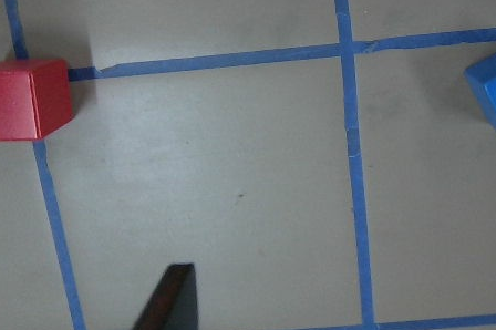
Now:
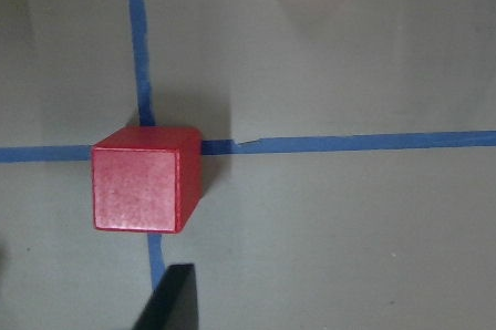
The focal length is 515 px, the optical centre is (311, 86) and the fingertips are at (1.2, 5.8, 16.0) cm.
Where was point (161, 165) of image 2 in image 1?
[21, 85]
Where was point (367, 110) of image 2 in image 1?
[202, 35]
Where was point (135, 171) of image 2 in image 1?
[1, 91]
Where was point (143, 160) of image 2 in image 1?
[5, 81]
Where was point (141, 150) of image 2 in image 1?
[3, 73]
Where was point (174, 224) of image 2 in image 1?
[36, 132]
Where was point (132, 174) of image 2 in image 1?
out of view
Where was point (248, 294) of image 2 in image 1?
[121, 194]
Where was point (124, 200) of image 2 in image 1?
out of view
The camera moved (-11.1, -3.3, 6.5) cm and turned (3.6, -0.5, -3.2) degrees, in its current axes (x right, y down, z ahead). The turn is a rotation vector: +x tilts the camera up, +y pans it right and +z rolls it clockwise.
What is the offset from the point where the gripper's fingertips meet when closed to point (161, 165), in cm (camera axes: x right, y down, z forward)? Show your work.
Match in image 1: (21, 85)
Lens distortion: small
With the camera's turn undone = (21, 85) rotated by (-3.6, 0.5, 3.2) degrees = (26, 101)
Parallax in x = 26 - 161 = -135 px
Pixels from centre = 26 - 311 = -285 px
Depth = (focal length · move right - pixels from centre · move ahead) / parallax = (515 · (-11.1) - (-285) · 6.5) / (-135) = (-5716.5 - (-1852.5)) / (-135) = -3864 / (-135) = 28.6 cm
Right of the camera = (x - centre x) · depth / focal length = (161 - 311) · 28.6 / 515 = -8.3 cm
Down from the camera = (y - centre y) · depth / focal length = (165 - 86) · 28.6 / 515 = 4.4 cm
Offset = (right, down, depth) - fingertips = (-8.3, 4.4, 28.6) - (1.2, 5.8, 16.0) = (-9.5, -1.4, 12.6) cm
Between the fingers? no
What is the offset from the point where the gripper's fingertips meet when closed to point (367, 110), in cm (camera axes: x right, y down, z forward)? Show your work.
Match in image 1: (202, 35)
Lens distortion: small
With the camera's turn undone = (202, 35) rotated by (-3.6, 0.5, 3.2) degrees = (209, 62)
Parallax in x = 209 - 367 = -158 px
Pixels from centre = 209 - 311 = -102 px
Depth = (focal length · move right - pixels from centre · move ahead) / parallax = (515 · (-11.1) - (-102) · 6.5) / (-158) = (-5716.5 - (-663)) / (-158) = -5053.5 / (-158) = 32.0 cm
Right of the camera = (x - centre x) · depth / focal length = (367 - 311) · 32.0 / 515 = 3.5 cm
Down from the camera = (y - centre y) · depth / focal length = (110 - 86) · 32.0 / 515 = 1.5 cm
Offset = (right, down, depth) - fingertips = (3.5, 1.5, 32.0) - (1.2, 5.8, 16.0) = (2.3, -4.3, 16.0) cm
Between the fingers? no
